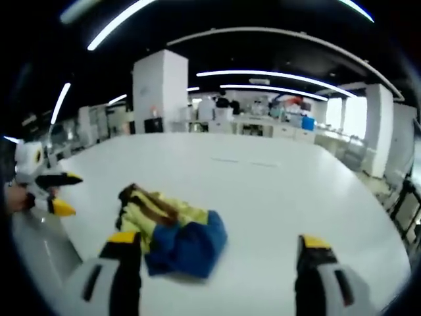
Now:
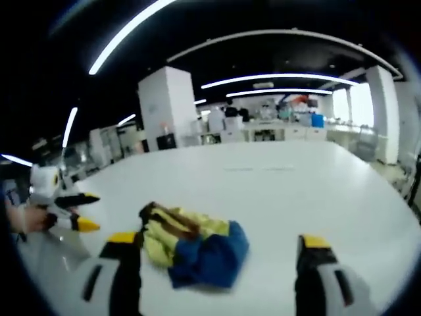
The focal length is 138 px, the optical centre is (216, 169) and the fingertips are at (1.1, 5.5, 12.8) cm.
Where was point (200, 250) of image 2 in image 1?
[178, 237]
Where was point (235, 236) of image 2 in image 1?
[213, 226]
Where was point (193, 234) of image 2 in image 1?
[171, 220]
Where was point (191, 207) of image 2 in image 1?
[172, 193]
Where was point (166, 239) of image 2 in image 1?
[144, 224]
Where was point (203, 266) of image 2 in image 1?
[180, 254]
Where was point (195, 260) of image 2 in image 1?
[172, 247]
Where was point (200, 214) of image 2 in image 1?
[180, 201]
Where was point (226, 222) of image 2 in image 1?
[205, 211]
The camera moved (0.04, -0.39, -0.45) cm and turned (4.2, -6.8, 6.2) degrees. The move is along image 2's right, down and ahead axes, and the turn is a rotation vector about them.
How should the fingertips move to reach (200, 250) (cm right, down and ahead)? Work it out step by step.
Match in image 1: (178, 237)
Lens distortion: too large to triangulate
Depth ≈ 18.8 cm
Right of the camera ≈ -2.4 cm
Down from the camera ≈ 12.6 cm
Offset = (right, down, depth) - fingertips = (-2.4, 12.6, 18.8) - (1.1, 5.5, 12.8) = (-3.5, 7.1, 6.0) cm
Between the fingers? no
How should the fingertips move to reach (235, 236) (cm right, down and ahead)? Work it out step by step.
Match in image 1: (213, 226)
Lens distortion: small
Without the rotation = (213, 226) rotated by (-4.2, 6.8, -6.2) degrees = (237, 238)
Parallax in x = 237 - 235 = 2 px, too small to triangulate
Depth ≈ 21.2 cm
Right of the camera ≈ 3.2 cm
Down from the camera ≈ 11.2 cm
Offset = (right, down, depth) - fingertips = (3.2, 11.2, 21.2) - (1.1, 5.5, 12.8) = (2.1, 5.7, 8.4) cm
Between the fingers? no
